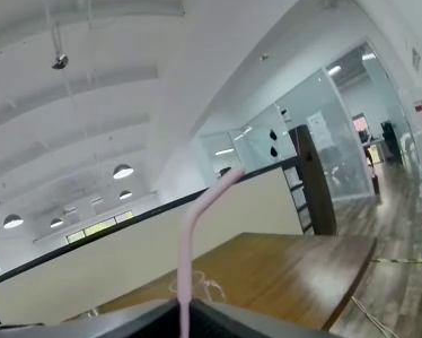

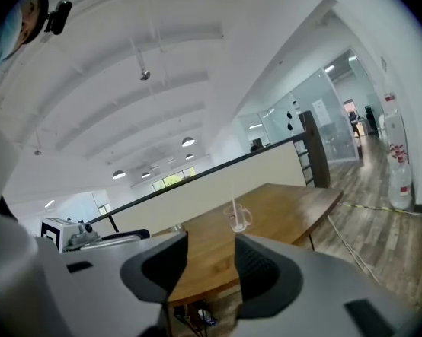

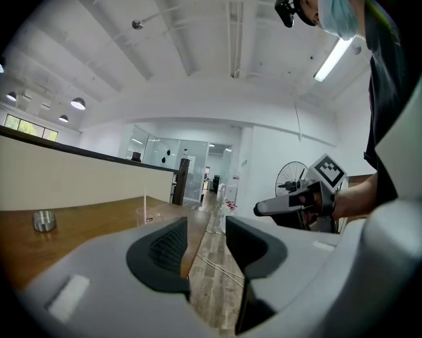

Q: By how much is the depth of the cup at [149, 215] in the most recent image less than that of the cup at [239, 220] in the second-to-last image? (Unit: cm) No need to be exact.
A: 9 cm
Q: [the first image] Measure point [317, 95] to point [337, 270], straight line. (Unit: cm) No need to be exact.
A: roughly 360 cm
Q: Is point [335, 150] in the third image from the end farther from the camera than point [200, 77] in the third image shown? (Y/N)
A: Y
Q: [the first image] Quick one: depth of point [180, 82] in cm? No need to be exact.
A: roughly 288 cm
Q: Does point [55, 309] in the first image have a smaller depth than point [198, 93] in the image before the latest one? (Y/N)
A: Y
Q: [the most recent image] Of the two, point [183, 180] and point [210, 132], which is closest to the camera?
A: point [183, 180]
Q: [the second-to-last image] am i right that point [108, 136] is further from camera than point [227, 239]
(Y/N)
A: Y
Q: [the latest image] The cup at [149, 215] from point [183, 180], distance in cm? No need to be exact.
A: roughly 164 cm
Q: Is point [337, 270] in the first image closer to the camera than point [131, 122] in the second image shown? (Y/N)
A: Y
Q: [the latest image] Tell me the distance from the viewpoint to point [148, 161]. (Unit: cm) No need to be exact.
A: roughly 406 cm
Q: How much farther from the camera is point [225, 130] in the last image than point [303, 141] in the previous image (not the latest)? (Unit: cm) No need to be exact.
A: 266 cm
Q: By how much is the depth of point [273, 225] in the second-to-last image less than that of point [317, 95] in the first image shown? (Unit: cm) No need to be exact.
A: 264 cm
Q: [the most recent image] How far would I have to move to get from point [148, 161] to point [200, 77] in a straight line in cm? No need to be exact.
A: roughly 374 cm
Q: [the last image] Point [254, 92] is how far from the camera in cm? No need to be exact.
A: roughly 190 cm
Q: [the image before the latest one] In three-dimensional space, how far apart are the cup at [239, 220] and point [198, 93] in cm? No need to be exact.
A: roughly 412 cm
